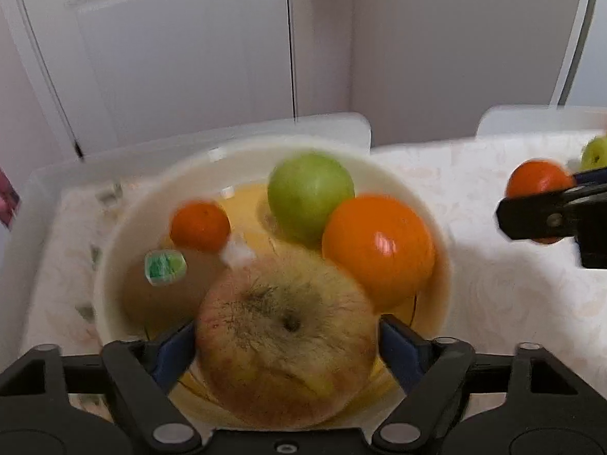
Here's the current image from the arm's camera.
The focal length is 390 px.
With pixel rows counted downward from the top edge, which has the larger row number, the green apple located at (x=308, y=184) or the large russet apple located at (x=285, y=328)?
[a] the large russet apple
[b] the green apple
[a]
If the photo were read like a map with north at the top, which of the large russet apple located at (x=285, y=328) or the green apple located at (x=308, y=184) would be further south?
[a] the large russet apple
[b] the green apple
[a]
